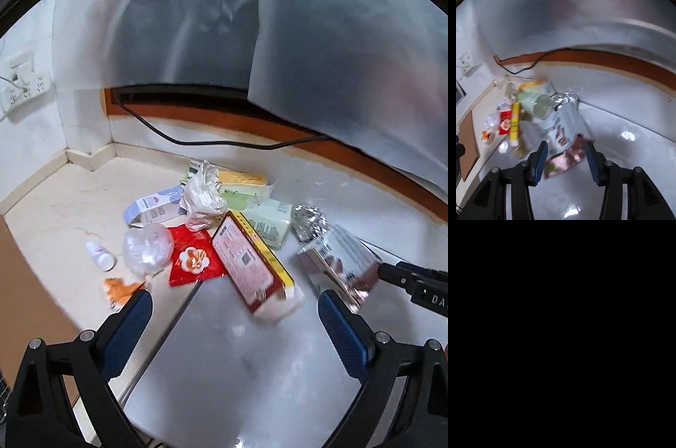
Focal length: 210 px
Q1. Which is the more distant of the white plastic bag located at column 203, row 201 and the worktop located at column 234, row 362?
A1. I think the white plastic bag.

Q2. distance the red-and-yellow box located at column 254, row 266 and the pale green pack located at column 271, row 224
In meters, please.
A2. It comes to 0.069m.

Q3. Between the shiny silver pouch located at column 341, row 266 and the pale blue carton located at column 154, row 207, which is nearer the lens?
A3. It's the shiny silver pouch.

